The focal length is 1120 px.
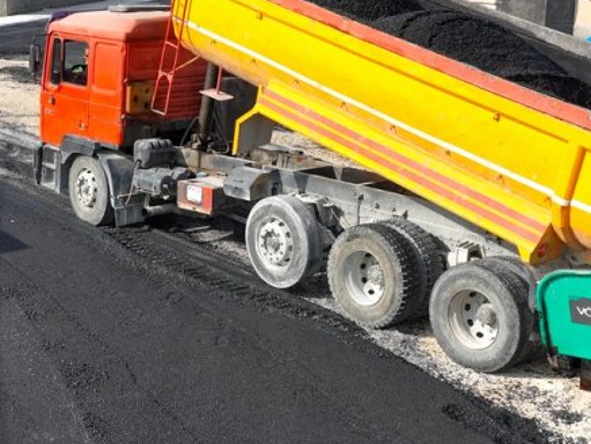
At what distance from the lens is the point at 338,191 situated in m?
10.3

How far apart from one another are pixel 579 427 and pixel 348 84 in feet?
10.9

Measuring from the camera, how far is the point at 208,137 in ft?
39.5

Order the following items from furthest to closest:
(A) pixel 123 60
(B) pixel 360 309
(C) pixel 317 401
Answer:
(A) pixel 123 60 → (B) pixel 360 309 → (C) pixel 317 401

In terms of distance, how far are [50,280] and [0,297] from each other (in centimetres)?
66

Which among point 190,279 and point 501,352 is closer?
point 501,352

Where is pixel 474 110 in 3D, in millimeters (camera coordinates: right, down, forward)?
(1313, -838, 8647)

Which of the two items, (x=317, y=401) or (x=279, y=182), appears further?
(x=279, y=182)

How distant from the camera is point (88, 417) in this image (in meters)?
7.57

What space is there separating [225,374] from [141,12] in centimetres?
557

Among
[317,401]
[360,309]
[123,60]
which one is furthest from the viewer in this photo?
[123,60]

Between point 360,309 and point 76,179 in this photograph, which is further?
point 76,179

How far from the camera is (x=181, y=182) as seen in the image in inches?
460

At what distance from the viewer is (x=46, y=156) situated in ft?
44.7

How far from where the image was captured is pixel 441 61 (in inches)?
346

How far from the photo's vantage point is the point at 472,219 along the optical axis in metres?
8.90

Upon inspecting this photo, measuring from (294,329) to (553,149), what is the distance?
267 cm

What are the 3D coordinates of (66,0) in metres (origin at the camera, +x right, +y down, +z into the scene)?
(-8.72, -8.48, 42.01)

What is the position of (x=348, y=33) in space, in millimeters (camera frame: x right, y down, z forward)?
(427, -1571, 9451)

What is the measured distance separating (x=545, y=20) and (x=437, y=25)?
20.1 meters

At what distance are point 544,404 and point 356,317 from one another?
6.47 feet

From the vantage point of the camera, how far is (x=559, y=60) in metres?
10.9

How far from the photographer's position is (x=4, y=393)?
788 cm
